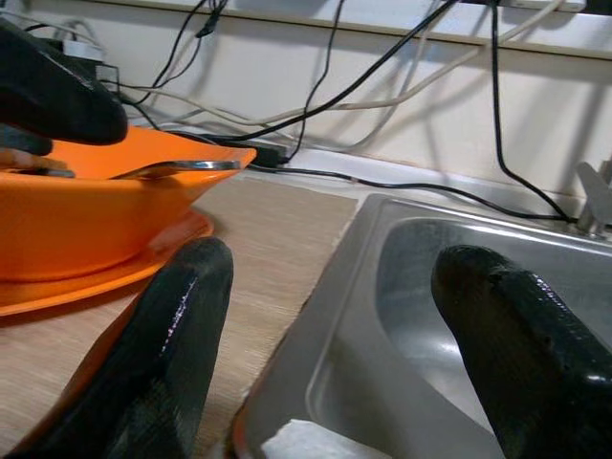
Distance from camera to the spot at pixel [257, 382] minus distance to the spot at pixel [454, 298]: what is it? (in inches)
Around 1.8 inches.
